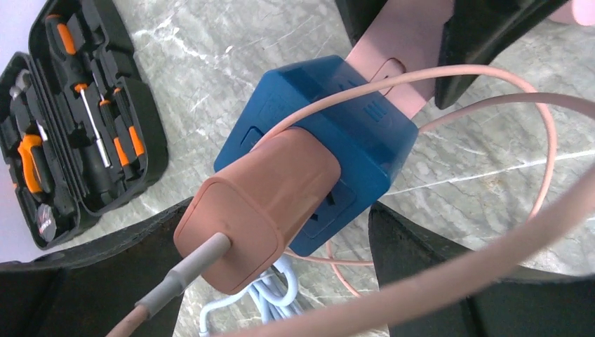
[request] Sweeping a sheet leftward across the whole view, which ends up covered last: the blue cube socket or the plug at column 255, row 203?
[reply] The plug
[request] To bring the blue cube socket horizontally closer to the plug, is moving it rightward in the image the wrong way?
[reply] Yes
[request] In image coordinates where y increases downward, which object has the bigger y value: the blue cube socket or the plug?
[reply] The plug
